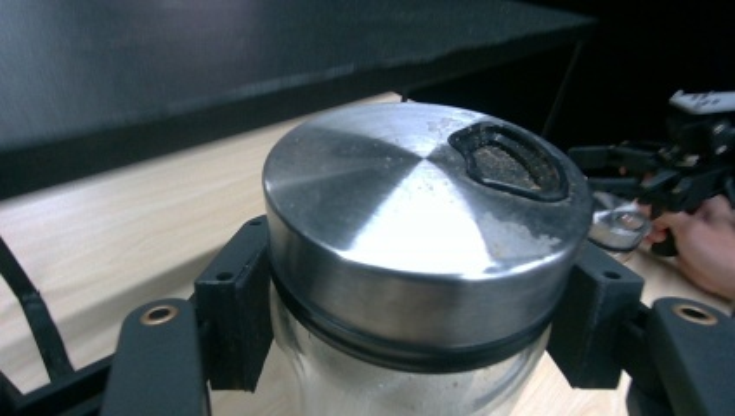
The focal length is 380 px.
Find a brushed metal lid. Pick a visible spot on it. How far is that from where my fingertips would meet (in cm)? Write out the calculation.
Where the fingertips would meet: pixel (399, 233), depth ≈ 11.4 cm
Brushed metal lid: pixel (430, 203), depth ≈ 7.0 cm
Forward = object depth − fingertip depth = 7.0 − 11.4 = -4.4 cm
Right of the fingertips ≈ 0.2 cm
Down from the fingertips ≈ -0.8 cm
Straight-line distance = √(forward² + right² + down²) = √((-4.4)² + 0.2² + (-0.8)²) = 4.5 cm
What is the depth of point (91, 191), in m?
0.436
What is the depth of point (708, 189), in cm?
34.8
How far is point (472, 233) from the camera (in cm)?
6.4
